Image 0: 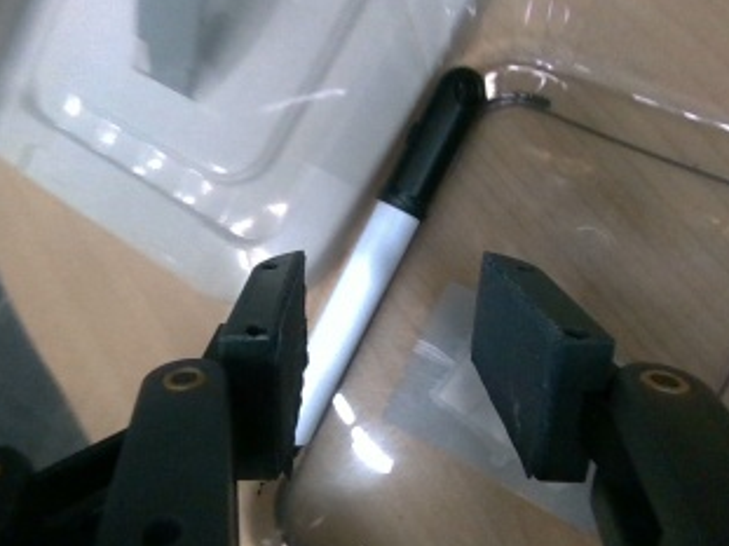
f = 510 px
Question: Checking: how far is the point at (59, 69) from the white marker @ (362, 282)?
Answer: 15.6 centimetres

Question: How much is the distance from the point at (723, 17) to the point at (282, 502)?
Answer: 20.9 centimetres

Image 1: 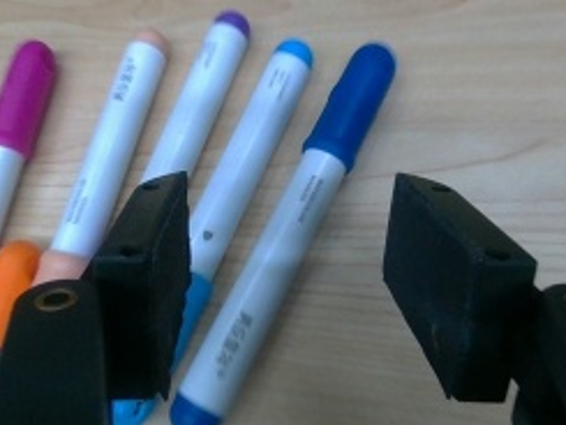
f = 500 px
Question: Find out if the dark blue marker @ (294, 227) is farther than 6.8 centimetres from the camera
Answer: yes

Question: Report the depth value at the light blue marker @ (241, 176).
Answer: 15.9 centimetres

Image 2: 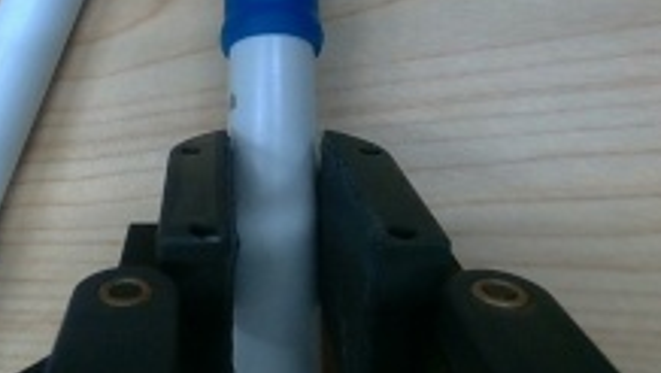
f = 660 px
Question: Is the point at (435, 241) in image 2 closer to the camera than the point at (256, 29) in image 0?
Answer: yes

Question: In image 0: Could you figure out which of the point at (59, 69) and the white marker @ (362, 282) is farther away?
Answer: the point at (59, 69)

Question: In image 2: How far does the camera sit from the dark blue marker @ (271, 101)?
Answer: 9.4 centimetres

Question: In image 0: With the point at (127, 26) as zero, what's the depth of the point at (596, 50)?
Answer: -3.3 centimetres

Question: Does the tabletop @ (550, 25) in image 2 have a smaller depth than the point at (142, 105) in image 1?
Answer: yes

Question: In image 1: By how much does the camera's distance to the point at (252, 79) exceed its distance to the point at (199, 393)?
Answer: 5.0 centimetres

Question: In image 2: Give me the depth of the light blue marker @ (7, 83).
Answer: 11.4 centimetres

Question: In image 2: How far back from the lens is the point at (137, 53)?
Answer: 12.8 centimetres

